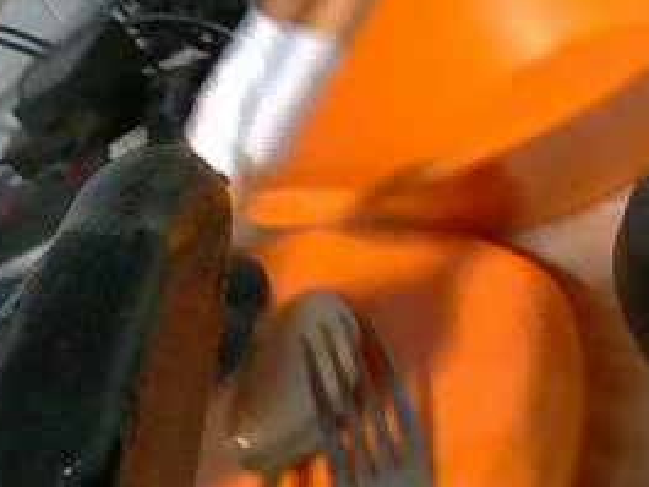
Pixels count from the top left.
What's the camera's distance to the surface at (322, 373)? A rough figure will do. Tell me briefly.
Somewhere near 0.24 meters.
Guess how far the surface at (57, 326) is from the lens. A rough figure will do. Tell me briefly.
About 0.07 meters.
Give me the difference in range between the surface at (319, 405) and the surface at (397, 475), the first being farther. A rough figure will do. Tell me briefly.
Close to 0.03 meters.
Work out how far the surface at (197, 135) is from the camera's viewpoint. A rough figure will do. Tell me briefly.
Somewhere near 0.15 meters.
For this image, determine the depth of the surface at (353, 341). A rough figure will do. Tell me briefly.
It's 0.24 meters away.
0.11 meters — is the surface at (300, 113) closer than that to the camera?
no
